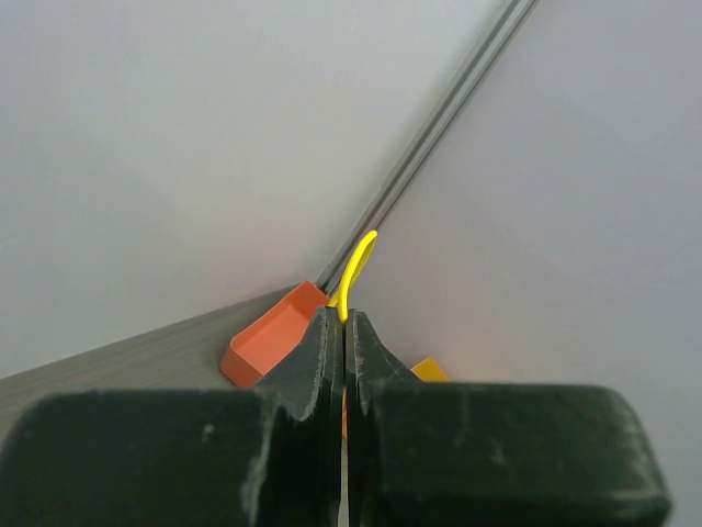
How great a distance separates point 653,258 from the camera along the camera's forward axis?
1.700 feet

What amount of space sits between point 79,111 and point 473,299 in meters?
0.561

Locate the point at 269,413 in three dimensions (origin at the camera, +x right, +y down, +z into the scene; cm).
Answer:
(-0.7, 1.2, 3.4)

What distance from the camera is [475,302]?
677 mm

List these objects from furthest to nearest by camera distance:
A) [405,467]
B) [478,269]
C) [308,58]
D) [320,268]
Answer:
[320,268] > [478,269] > [308,58] > [405,467]

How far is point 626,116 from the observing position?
507 mm

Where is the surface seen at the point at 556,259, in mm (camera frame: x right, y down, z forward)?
(281, -9, 589)

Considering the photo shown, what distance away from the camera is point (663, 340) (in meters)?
0.528

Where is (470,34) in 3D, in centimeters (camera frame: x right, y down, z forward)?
(15.2, -29.7, 54.9)

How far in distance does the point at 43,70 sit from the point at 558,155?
552 millimetres

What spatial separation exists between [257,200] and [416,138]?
0.274 m

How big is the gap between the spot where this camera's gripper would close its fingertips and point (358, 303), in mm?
684

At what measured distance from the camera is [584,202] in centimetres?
55.4

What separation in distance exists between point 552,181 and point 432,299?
26.3 cm

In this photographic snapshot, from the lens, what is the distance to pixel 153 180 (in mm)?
401

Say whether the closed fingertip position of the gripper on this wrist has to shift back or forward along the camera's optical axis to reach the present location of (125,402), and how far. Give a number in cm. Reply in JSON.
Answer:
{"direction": "back", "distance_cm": 11.6}

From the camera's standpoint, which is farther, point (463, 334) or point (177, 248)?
point (463, 334)

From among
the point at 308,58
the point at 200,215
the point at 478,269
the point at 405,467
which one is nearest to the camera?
the point at 405,467

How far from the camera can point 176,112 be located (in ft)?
1.189

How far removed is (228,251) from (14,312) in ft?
0.778

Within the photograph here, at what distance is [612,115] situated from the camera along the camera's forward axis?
0.516m

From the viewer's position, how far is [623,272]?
0.541 m

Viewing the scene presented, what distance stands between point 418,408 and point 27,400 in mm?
580

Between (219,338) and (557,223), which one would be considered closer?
(557,223)

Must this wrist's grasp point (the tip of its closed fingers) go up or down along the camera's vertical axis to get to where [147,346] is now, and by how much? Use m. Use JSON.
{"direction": "down", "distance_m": 0.090}

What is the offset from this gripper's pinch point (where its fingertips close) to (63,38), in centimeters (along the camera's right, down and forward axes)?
(-18.0, -16.2, 12.1)

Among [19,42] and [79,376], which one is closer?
[19,42]
